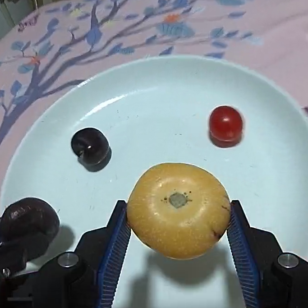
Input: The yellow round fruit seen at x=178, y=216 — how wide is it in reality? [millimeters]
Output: 41
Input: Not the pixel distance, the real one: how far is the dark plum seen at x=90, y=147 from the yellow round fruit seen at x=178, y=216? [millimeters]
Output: 141
